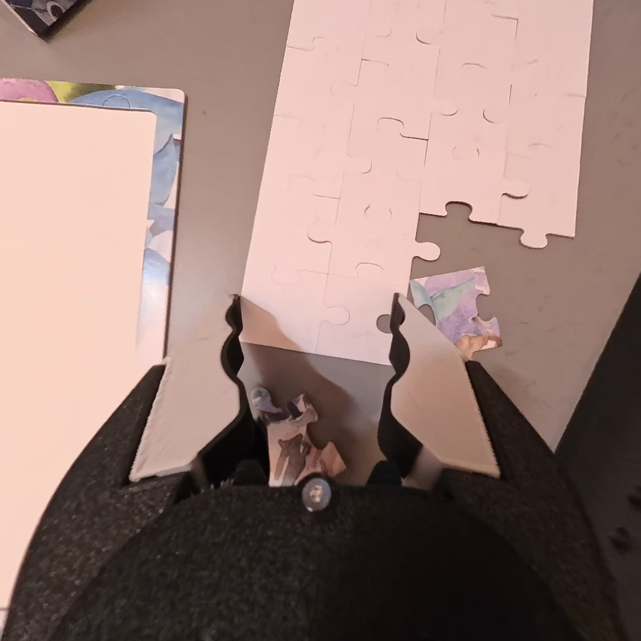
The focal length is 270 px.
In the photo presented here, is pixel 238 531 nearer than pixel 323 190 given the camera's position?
Yes

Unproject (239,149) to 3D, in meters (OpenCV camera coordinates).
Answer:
(-0.048, -0.101, 0.160)

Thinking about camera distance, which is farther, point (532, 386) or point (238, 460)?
point (532, 386)

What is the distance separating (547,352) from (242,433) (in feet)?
0.566

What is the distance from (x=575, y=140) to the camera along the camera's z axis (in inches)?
6.52

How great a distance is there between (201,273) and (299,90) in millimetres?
126

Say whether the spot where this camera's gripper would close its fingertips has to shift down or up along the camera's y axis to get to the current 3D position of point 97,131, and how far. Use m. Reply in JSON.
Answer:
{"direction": "up", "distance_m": 0.096}

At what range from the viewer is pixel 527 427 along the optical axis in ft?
0.225

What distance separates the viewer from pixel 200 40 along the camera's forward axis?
164mm

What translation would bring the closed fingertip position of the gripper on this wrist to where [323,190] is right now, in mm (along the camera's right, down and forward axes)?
(1, -62, 6)

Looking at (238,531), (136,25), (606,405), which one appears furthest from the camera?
(136,25)

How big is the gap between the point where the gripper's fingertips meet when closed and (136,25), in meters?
0.200

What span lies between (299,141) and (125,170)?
0.337ft

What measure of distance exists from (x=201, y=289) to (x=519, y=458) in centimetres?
15.3

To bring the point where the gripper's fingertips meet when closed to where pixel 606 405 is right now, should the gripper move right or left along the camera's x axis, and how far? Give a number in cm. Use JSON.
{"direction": "right", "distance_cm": 15.1}

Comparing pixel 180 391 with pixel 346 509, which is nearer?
pixel 346 509

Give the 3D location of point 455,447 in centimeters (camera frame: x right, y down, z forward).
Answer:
(3.2, 3.0, 6.4)

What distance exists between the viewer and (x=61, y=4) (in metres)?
0.157

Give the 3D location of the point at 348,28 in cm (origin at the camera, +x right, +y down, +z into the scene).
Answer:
(1.7, -18.2, 16.8)

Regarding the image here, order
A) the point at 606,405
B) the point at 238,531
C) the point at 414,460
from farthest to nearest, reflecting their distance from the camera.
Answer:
1. the point at 606,405
2. the point at 414,460
3. the point at 238,531

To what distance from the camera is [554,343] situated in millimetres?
155

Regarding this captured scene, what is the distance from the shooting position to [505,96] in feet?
0.547

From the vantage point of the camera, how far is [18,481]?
0.461ft

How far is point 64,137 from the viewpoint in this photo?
0.157 meters

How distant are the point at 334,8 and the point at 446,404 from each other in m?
0.240

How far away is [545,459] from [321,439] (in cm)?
10.5

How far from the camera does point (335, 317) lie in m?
0.153
